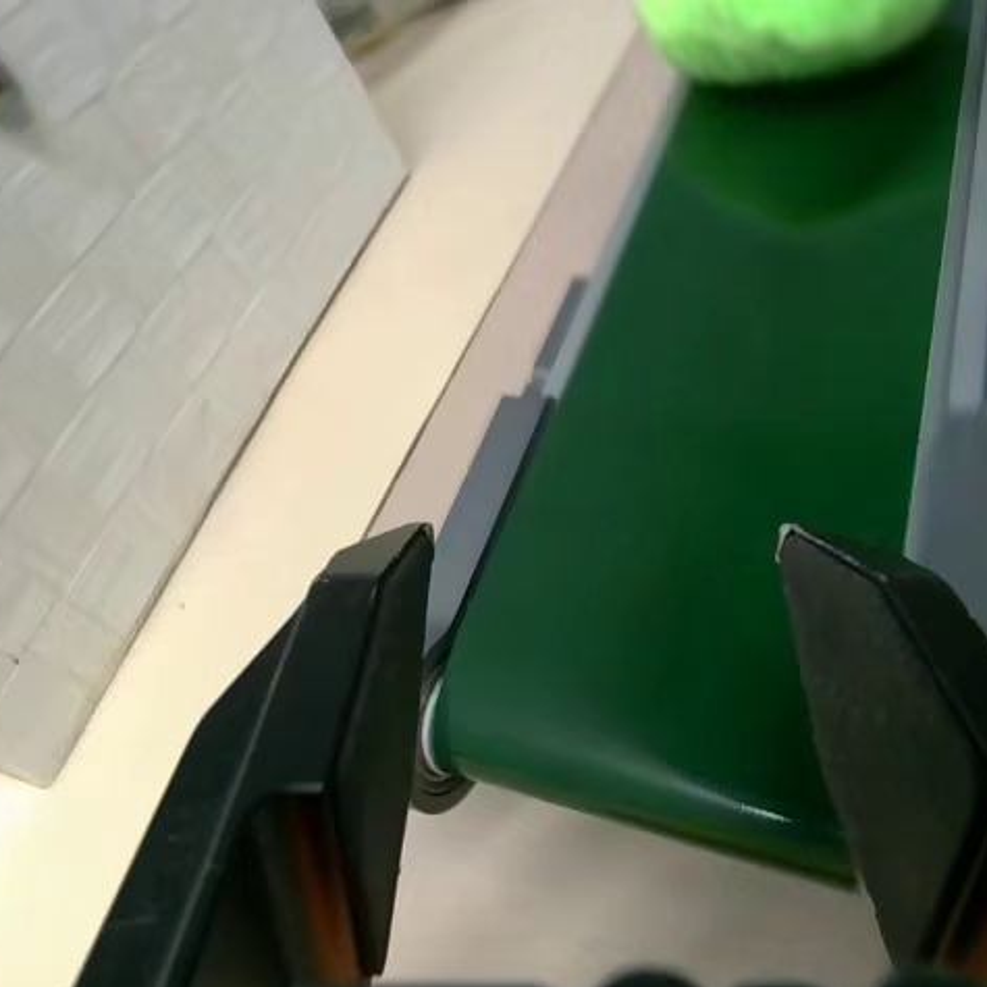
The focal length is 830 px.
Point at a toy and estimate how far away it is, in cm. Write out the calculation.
Position in the image: (784, 32)
Endpoints: (655, 42), (913, 42)
Size in the image = 913 - 655 = 258 px
Actual size ≈ 6.9 cm
Distance from the camera = focal length × actual size / size in the image = 830 × 6.9 / 258 = 22.2 cm
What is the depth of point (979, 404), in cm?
15.1
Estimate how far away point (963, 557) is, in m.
0.133
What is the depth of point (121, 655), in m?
0.297
